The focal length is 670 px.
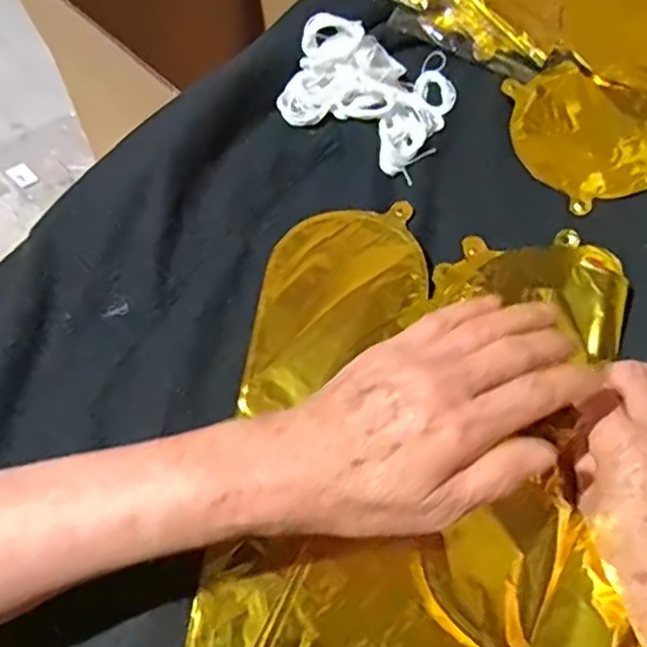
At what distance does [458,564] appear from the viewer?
14.60 inches

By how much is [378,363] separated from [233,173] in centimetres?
22.7

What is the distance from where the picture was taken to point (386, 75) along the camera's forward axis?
0.51 metres

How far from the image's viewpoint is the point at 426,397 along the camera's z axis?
303 mm

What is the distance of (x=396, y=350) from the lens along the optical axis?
0.33 metres

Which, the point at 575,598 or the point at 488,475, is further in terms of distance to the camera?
the point at 575,598

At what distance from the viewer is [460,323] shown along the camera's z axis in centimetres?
33.9

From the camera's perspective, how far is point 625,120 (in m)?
0.50

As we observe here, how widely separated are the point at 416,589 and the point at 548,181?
0.999ft

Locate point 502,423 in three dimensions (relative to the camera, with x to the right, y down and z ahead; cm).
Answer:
(8.2, 4.6, 30.5)

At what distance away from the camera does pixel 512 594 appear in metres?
0.37

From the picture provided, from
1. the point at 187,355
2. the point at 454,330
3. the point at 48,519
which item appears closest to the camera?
the point at 48,519

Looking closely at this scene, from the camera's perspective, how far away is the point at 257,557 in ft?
1.24

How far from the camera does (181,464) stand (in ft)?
0.97

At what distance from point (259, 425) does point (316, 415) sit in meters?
0.03

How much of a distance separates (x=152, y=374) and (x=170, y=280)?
2.65 inches

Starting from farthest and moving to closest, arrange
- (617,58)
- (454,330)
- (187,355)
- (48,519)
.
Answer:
(617,58)
(187,355)
(454,330)
(48,519)

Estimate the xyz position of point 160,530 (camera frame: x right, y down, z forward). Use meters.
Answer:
(-0.070, 0.089, 0.289)

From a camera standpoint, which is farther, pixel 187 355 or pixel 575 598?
pixel 187 355

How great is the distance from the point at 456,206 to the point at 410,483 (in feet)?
0.82

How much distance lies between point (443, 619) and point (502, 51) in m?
0.43

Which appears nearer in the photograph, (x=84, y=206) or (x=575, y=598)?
(x=575, y=598)

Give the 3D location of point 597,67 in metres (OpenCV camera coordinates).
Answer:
(0.219, -0.204, 0.530)
